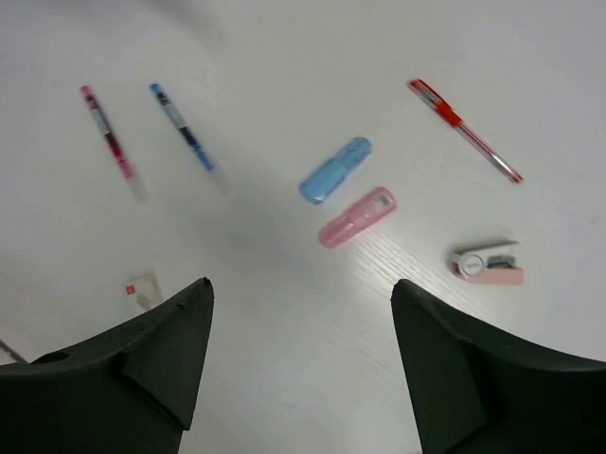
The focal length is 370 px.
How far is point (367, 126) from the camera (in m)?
0.385
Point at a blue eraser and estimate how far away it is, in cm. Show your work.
Position in the image: (333, 172)
Endpoints: (305, 198), (366, 138)
Size in the image = √((366 − 305)² + (198 − 138)²) = 86 px
True size ≈ 8.6 cm
Distance = focal length × true size ÷ size in the image = 370 × 8.6 ÷ 86 = 37.0 cm
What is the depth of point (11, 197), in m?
0.404
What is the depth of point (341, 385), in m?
0.386
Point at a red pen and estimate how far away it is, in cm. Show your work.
Position in the image: (418, 85)
Endpoints: (413, 80), (518, 183)
Size in the image = √((518 − 413)² + (183 − 80)²) = 147 px
True size ≈ 14.9 cm
Distance = focal length × true size ÷ size in the image = 370 × 14.9 ÷ 147 = 37.5 cm
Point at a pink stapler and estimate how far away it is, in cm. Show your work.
Position in the image: (487, 265)
Endpoints: (456, 274), (515, 263)
Size in the image = √((515 − 456)² + (274 − 263)²) = 60 px
True size ≈ 5.9 cm
Distance = focal length × true size ÷ size in the image = 370 × 5.9 ÷ 60 = 36.4 cm
